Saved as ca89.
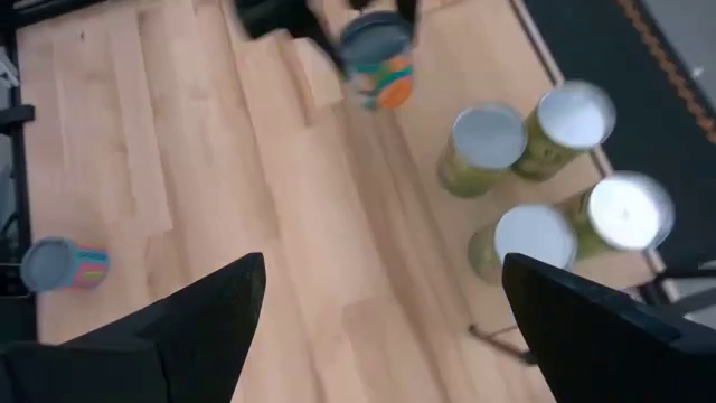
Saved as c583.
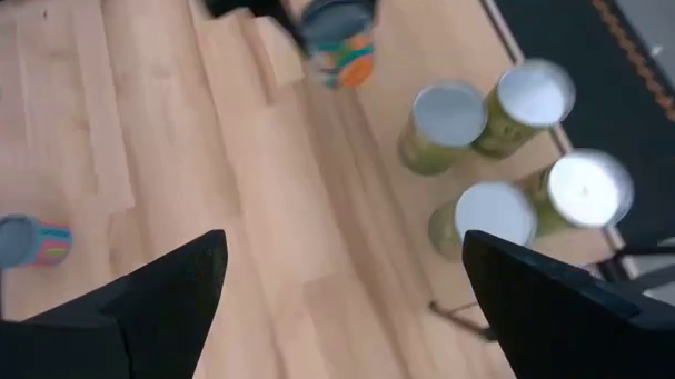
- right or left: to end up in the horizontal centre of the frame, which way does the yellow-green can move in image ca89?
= left
